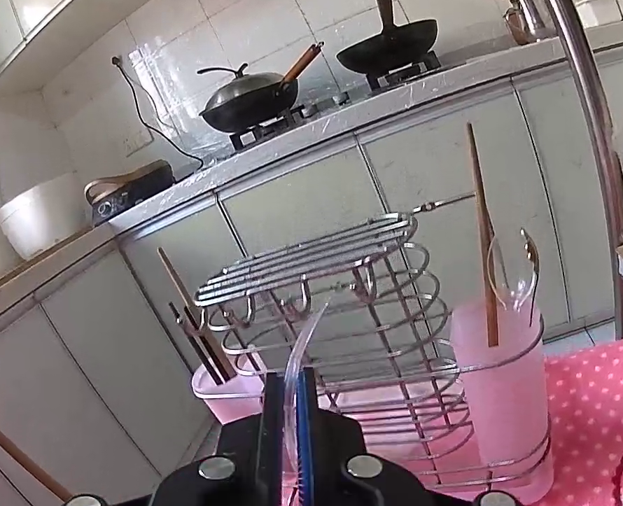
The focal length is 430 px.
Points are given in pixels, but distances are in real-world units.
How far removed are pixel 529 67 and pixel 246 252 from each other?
2.798 feet

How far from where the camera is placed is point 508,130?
88.9cm

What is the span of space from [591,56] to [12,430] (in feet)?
3.947

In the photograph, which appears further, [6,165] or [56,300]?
[6,165]

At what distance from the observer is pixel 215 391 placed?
319mm

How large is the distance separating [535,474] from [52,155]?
2074 mm

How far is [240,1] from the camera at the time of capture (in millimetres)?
1402

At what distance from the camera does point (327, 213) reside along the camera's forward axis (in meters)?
1.060

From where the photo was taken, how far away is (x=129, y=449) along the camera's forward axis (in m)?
1.004

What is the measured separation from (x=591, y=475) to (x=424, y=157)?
806 mm

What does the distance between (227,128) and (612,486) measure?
1282mm

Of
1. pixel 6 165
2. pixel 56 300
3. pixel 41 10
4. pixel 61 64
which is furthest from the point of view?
pixel 61 64

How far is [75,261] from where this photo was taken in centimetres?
103.3

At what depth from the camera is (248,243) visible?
3.727ft

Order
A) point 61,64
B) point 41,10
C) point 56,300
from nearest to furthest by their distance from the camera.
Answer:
1. point 56,300
2. point 41,10
3. point 61,64

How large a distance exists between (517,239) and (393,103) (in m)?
0.443

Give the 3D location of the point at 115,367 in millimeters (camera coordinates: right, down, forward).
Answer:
(-535, 310, 1065)

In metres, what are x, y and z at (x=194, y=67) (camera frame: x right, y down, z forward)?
(-0.444, -0.728, 1.532)

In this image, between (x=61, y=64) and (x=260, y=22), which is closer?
(x=260, y=22)

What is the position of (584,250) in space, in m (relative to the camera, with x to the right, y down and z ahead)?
(0.702, -0.013, 0.948)

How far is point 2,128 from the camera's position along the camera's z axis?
1.435m

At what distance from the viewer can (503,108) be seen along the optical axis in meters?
0.873

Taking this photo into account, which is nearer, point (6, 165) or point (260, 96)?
point (260, 96)
